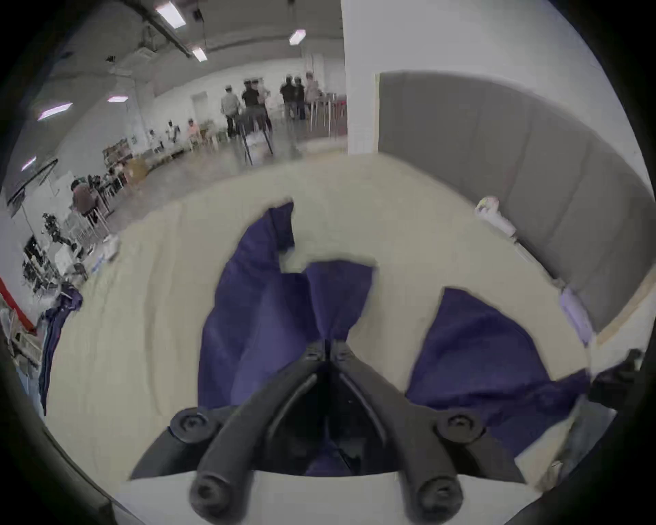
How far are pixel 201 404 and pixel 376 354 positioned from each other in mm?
250

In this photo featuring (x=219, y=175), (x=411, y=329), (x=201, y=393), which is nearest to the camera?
(x=201, y=393)

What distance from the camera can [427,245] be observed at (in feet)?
1.299

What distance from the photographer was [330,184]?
591 mm

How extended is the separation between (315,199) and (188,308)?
41.1cm

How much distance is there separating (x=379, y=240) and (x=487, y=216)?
14.44 inches

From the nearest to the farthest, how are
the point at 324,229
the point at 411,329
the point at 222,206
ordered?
1. the point at 411,329
2. the point at 324,229
3. the point at 222,206

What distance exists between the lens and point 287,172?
0.677 meters

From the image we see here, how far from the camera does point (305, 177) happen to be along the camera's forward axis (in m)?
0.636

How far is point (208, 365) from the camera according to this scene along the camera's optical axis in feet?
0.698

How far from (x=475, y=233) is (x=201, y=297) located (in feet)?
2.187

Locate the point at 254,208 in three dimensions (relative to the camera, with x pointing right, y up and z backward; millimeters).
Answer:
(-203, 150, -493)

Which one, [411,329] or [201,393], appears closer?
[201,393]

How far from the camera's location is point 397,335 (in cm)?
26.2

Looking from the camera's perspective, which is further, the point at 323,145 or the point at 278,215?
the point at 323,145

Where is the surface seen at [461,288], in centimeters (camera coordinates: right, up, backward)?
(25.3, -4.9, -31.3)

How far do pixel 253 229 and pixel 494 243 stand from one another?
0.590 m

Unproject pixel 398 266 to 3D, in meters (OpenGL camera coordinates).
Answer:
(0.133, -0.005, -0.354)

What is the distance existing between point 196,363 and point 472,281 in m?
0.514

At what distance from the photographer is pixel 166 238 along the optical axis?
1.362 feet

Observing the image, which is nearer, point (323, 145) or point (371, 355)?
point (371, 355)

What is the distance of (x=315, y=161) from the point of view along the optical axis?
0.775 meters

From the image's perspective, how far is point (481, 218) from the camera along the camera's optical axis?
43.4cm
